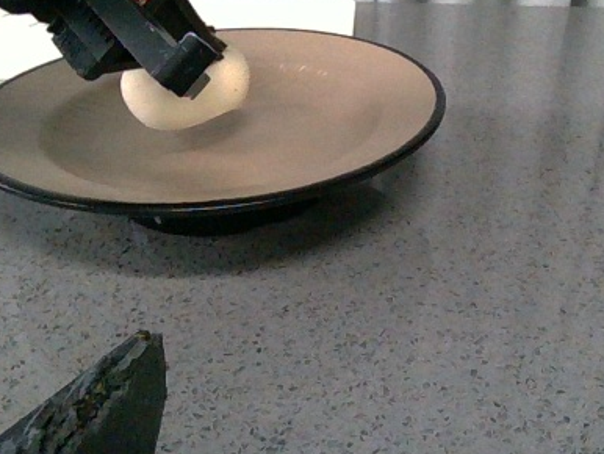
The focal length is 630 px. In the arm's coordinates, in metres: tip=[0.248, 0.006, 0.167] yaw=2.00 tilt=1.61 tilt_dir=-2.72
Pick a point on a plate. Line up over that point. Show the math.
Plate: pixel (321, 126)
Going straight down, the gripper lands: below the picture
Offset right in the picture ≈ -0.027 m
Offset up in the picture ≈ 0.244 m
Picture right, in the arm's axes = (cos(yaw), sin(yaw)) = (cos(2.00), sin(2.00)) = (-0.416, 0.909)
Picture up, in the arm's axes = (-sin(yaw), cos(yaw)) = (-0.909, -0.416)
Move = offset right × picture right + offset up × picture up = -0.027 × (-0.416, 0.909) + 0.244 × (-0.909, -0.416) = (-0.211, -0.126) m
New position = tip + move = (0.248, 0.006) + (-0.211, -0.126) = (0.037, -0.120) m
Length of the move = √((-0.211)² + (-0.126)²) = 0.246 m
Lined up to begin with (within 0.02 m)? 0.246 ≥ 0.02, so no
